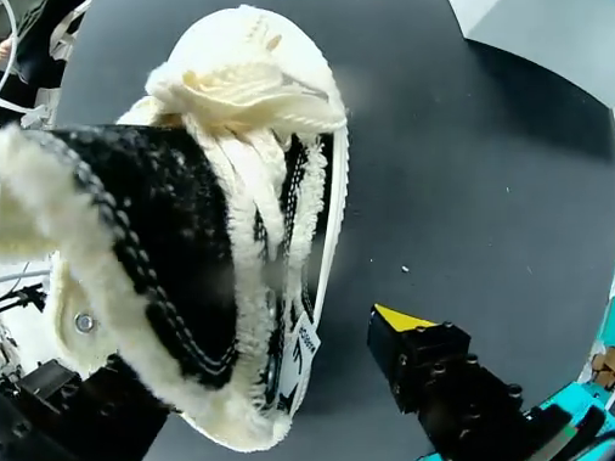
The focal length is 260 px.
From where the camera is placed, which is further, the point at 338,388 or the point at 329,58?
the point at 338,388

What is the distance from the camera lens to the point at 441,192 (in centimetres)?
13.8

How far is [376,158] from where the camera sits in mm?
138

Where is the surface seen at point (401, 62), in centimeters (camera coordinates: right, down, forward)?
(6.1, -10.5, 12.9)

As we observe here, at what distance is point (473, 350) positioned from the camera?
15.2cm

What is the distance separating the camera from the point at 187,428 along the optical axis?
174mm

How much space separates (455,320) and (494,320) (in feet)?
0.133

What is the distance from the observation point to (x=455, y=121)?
0.132 m

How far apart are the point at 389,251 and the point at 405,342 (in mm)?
75

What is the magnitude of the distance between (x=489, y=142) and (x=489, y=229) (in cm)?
5.7

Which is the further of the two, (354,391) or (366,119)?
(354,391)

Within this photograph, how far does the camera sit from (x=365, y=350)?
153 millimetres

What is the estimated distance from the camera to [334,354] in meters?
0.155

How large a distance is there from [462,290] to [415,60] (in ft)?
0.502

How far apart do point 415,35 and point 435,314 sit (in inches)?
7.38

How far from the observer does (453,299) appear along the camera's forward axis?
14.7cm

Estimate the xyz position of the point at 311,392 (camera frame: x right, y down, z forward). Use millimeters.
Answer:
(4, 118, 160)

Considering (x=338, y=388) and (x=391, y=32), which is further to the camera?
(x=338, y=388)

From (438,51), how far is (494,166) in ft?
0.282

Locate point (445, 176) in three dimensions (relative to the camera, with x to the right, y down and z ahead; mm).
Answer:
(84, -31, 137)

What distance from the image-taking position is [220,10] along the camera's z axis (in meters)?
0.126
